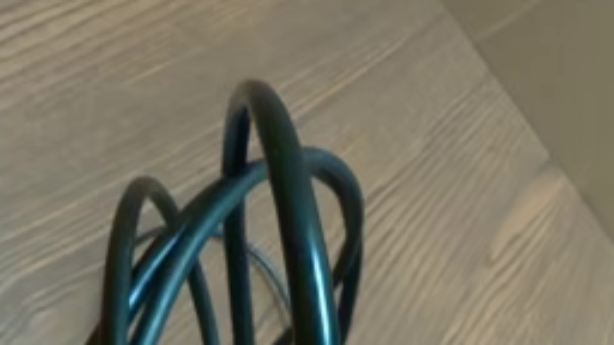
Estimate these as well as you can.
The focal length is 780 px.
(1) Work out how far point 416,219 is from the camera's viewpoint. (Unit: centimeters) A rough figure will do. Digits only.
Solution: 67
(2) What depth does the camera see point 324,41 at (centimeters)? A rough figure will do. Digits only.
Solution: 70
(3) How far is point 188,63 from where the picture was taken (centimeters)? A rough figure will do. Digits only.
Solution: 57
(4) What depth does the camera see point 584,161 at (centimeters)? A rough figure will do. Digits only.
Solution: 92
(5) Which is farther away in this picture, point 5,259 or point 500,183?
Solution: point 500,183
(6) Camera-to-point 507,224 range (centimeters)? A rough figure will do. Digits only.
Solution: 78
